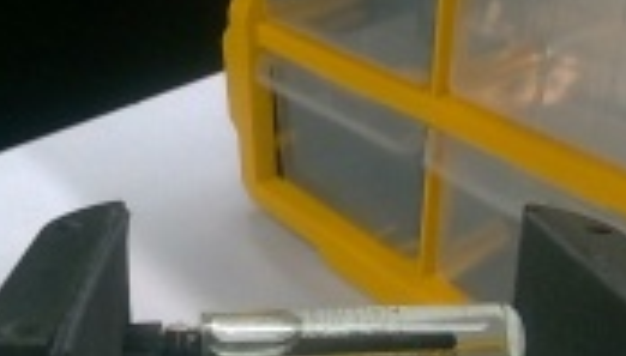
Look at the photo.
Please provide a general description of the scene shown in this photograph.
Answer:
Two dark gripper jaws appear at the lower left and lower right, with a clear cylindrical object lying between them. Behind them, a yellow-framed case with translucent panels stands on a white surface. The upper left of the background is black.
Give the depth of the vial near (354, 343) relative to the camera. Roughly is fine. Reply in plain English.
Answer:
The depth of the vial near (354, 343) is 8 cm.
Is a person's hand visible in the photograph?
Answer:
No, there is no person's hand visible in the photograph.
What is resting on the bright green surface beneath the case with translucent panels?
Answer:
The surface is white rather than green, and the case itself rests upon it.
